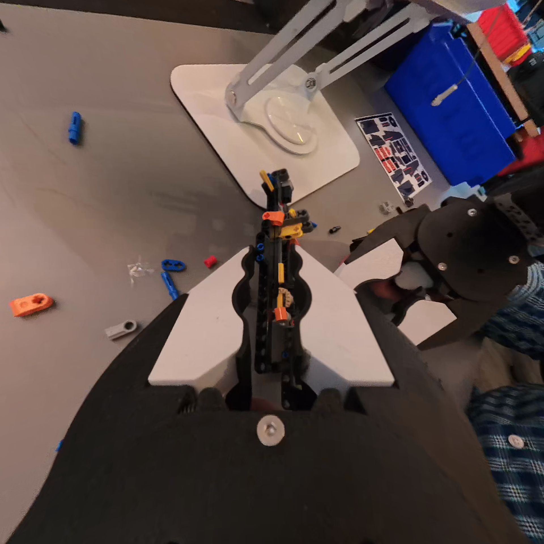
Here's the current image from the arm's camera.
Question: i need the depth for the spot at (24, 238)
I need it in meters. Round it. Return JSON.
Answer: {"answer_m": 0.13}

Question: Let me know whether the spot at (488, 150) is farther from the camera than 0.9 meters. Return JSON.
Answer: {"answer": false}

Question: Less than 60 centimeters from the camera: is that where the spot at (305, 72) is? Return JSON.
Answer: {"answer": true}

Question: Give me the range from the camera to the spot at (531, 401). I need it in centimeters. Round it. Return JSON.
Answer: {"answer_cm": 25}

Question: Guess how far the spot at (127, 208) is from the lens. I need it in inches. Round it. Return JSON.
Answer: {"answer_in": 7}

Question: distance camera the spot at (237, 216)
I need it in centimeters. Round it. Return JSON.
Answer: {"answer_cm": 21}

